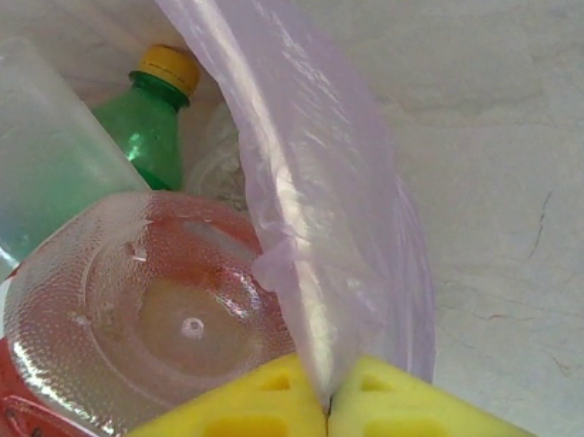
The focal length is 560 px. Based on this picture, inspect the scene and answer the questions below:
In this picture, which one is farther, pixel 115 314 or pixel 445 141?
pixel 445 141

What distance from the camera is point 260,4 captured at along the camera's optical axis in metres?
0.095

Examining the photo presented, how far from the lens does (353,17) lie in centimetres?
38.3

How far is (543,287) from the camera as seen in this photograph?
35.4cm

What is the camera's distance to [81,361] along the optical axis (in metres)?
0.096

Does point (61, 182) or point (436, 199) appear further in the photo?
point (436, 199)

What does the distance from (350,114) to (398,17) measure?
1.011 feet

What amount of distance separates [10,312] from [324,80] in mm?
67

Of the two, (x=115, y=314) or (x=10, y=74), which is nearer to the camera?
(x=115, y=314)

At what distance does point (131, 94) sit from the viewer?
0.919ft

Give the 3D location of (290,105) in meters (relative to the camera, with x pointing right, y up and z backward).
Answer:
(0.000, 0.018, -0.090)

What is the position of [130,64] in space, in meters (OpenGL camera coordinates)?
(-0.084, 0.080, -0.287)

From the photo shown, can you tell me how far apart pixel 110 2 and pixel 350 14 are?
0.636 feet

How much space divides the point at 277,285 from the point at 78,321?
38mm

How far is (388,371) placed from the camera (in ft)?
0.275

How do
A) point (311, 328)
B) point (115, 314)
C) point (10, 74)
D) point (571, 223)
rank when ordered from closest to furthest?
point (311, 328) → point (115, 314) → point (10, 74) → point (571, 223)

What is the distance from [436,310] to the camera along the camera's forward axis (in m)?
0.369

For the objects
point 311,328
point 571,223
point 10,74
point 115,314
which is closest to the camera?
point 311,328

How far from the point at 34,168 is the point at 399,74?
267mm

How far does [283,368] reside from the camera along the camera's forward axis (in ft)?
0.281

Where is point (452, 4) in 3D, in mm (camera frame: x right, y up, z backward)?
(110, 146, -367)

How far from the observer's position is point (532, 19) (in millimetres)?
355
